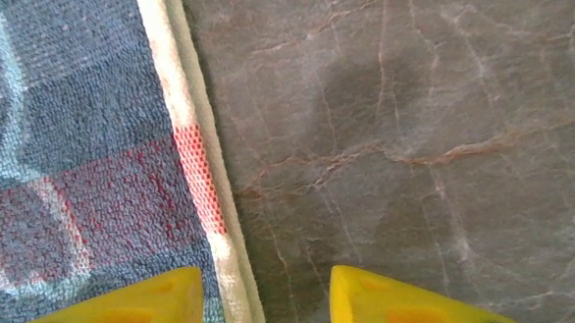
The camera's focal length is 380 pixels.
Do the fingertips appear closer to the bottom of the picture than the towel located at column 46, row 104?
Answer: yes
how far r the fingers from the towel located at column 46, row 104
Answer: 0.077m
